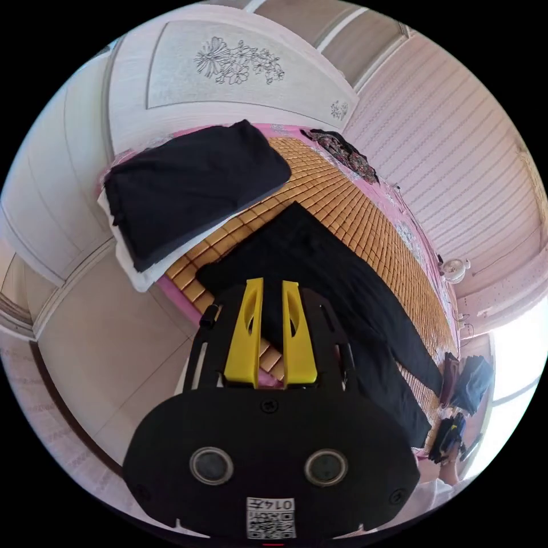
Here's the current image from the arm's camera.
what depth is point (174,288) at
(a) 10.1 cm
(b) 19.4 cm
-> b
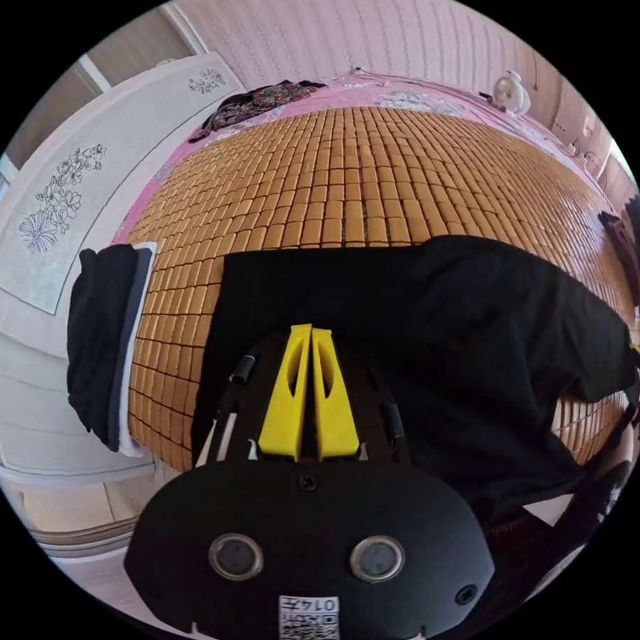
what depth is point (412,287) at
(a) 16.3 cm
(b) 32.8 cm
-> a
